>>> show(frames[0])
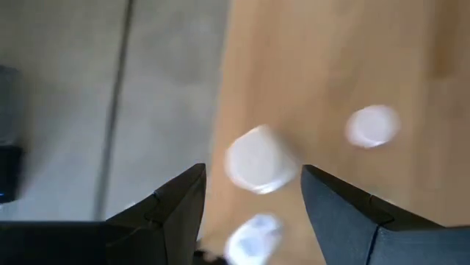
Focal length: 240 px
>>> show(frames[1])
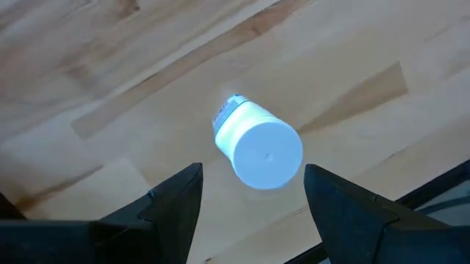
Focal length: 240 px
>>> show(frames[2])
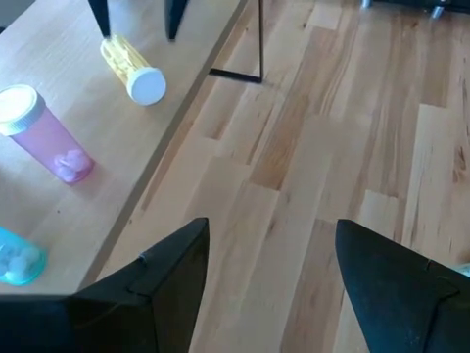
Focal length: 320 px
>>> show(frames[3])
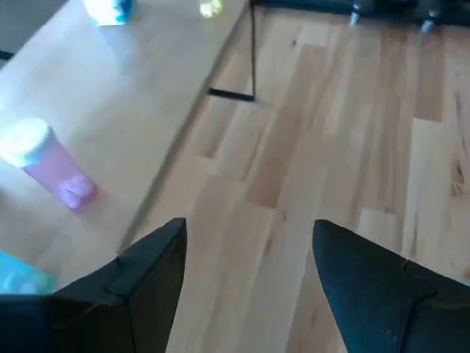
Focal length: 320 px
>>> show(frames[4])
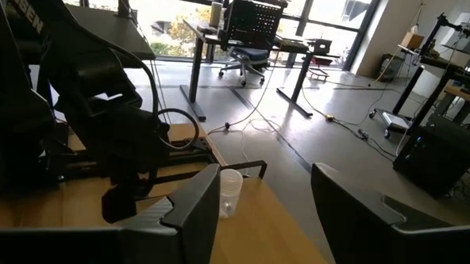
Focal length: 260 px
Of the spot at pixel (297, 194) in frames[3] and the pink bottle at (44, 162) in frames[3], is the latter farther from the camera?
No
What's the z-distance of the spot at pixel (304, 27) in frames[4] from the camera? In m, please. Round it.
The distance between the lens and the spot at pixel (304, 27) in frames[4] is 4.09 m.
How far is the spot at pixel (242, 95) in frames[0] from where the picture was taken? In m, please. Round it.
The distance from the camera to the spot at pixel (242, 95) in frames[0] is 0.26 m.
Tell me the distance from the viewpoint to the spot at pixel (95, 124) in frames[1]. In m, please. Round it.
The distance between the lens and the spot at pixel (95, 124) in frames[1] is 0.20 m.
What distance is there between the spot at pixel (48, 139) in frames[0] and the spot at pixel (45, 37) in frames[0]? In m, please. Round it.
Going straight from the spot at pixel (48, 139) in frames[0] to the spot at pixel (45, 37) in frames[0] covers 0.87 m.
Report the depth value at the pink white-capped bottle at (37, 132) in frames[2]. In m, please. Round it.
From where the picture was taken, the pink white-capped bottle at (37, 132) in frames[2] is about 0.17 m away.
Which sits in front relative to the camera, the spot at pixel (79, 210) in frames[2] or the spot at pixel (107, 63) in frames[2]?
Between the spot at pixel (79, 210) in frames[2] and the spot at pixel (107, 63) in frames[2], the one more in the foreground is the spot at pixel (79, 210) in frames[2].
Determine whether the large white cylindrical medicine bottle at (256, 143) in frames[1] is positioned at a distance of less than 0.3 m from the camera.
Yes
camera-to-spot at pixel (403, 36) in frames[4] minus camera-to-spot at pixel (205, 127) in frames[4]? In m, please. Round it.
The depth of the spot at pixel (403, 36) in frames[4] exceeds that of the spot at pixel (205, 127) in frames[4] by 2.30 m.
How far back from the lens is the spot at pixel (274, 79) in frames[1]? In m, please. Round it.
The camera sees the spot at pixel (274, 79) in frames[1] at a depth of 0.21 m.
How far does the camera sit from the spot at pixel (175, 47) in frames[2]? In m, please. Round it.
Along the camera's viewing axis, the spot at pixel (175, 47) in frames[2] is 0.26 m out.
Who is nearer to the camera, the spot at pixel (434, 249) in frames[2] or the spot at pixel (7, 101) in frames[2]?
Comparing how far the spot at pixel (434, 249) in frames[2] and the spot at pixel (7, 101) in frames[2] are from the camera, the nearer is the spot at pixel (7, 101) in frames[2].
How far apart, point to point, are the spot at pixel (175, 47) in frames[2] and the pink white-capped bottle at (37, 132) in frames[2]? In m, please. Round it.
Straight-line distance, the spot at pixel (175, 47) in frames[2] to the pink white-capped bottle at (37, 132) in frames[2]: 0.13 m.
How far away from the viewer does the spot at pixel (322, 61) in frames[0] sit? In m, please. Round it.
Looking through the camera, the spot at pixel (322, 61) in frames[0] is about 0.23 m away.
